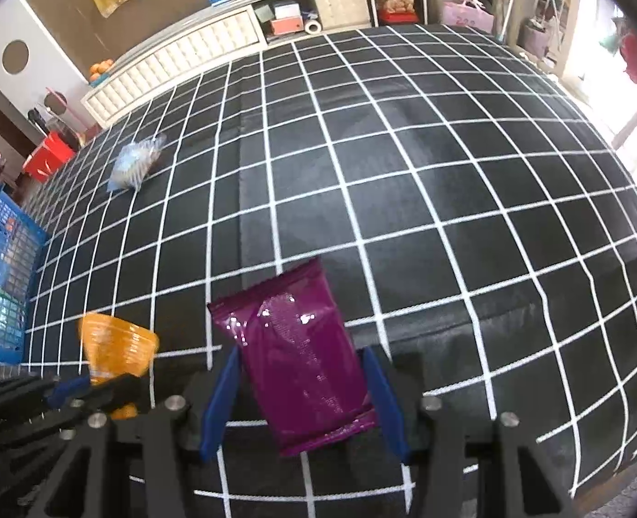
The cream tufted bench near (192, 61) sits 1.093 meters from the camera.
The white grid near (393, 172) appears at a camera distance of 0.181 meters.
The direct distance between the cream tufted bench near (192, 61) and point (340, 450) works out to 1.643 meters.
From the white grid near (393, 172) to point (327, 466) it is 0.182 meters.
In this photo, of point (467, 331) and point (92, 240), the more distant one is point (92, 240).
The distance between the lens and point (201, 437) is 0.058 meters.
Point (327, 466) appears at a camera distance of 0.112 meters.
